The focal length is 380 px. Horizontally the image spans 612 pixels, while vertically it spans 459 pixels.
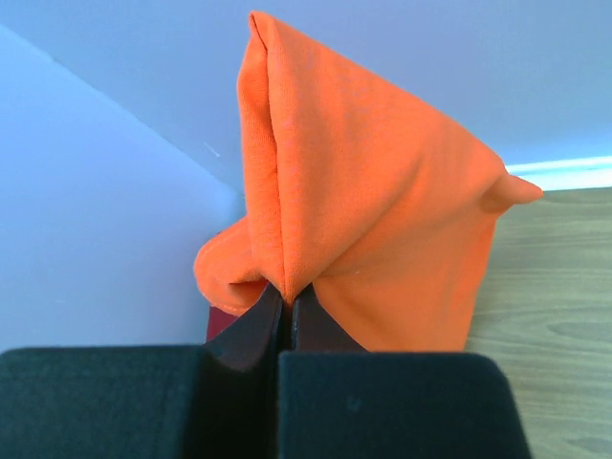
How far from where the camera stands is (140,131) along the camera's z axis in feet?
1.41

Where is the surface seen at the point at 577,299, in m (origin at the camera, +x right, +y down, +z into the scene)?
(0.250, 0.061, 0.344)

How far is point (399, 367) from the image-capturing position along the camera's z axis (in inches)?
1.29

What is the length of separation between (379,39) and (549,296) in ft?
0.93

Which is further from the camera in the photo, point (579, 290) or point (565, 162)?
point (565, 162)

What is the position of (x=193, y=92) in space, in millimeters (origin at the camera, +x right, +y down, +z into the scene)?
(-114, -141, 371)

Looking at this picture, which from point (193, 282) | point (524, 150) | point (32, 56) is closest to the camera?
point (32, 56)

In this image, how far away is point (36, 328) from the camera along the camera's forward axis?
1.083ft

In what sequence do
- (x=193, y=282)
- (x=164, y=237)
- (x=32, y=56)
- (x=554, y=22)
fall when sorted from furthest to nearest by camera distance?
(x=193, y=282)
(x=164, y=237)
(x=32, y=56)
(x=554, y=22)

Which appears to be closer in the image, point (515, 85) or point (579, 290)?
point (515, 85)

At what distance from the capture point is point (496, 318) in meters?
0.37

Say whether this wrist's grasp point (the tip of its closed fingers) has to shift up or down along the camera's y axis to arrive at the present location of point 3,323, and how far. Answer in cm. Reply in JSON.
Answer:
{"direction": "down", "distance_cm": 5.6}

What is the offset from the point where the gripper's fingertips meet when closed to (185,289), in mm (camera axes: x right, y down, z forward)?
(-154, 53, 335)

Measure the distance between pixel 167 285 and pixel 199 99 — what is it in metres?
0.23

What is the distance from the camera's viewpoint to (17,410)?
1.21 inches

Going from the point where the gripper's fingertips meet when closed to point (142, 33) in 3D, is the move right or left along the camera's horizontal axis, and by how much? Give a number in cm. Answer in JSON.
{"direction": "left", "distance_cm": 13.1}

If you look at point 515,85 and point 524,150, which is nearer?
point 515,85

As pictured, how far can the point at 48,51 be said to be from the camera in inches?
13.28

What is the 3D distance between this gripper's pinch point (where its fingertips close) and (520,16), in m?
0.24

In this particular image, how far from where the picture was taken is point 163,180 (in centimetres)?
45.9

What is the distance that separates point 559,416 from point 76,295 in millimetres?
456

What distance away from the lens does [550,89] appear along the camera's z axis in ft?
0.99

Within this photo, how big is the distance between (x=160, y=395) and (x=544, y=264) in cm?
41.5

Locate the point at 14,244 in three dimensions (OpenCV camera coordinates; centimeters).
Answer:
(-25.1, 0.9, 31.6)

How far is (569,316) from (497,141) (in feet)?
0.59

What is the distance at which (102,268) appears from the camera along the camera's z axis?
38.6 cm

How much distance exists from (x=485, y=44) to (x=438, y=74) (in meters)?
0.04
